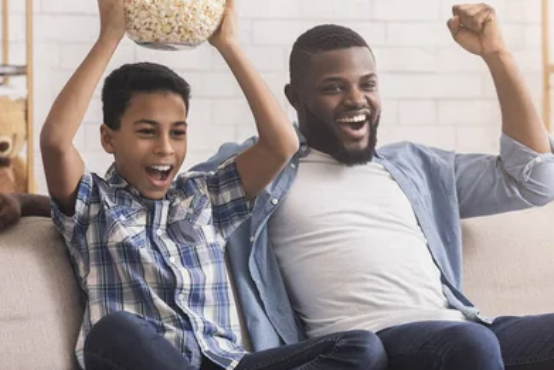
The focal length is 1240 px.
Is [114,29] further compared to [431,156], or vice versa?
[431,156]

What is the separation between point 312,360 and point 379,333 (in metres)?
0.22

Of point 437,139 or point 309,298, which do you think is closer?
point 309,298

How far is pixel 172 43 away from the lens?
2284mm

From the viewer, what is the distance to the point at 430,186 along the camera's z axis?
9.20 ft

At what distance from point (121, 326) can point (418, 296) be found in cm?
65

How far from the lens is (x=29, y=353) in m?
2.40

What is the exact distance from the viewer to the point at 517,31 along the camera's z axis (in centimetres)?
446

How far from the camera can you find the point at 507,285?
2856 millimetres

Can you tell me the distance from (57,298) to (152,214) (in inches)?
9.9

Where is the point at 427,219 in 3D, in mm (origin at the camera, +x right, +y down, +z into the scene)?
(331, 75, 2715)

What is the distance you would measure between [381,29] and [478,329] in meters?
2.25

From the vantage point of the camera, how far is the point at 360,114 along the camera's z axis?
2.69 meters

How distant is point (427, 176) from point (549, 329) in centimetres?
55

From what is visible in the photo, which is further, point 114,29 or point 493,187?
point 493,187

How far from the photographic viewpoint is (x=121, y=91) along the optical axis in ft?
8.42

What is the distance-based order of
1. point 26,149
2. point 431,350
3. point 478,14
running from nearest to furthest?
point 431,350 < point 478,14 < point 26,149

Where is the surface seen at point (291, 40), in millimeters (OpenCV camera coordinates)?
(49, -493, 4243)

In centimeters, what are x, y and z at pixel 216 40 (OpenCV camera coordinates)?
(-12, -28, 244)

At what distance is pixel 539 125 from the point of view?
8.83ft

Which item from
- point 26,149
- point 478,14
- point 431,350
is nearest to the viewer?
point 431,350

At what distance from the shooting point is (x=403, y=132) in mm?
4357

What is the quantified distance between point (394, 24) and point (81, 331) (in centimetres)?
224
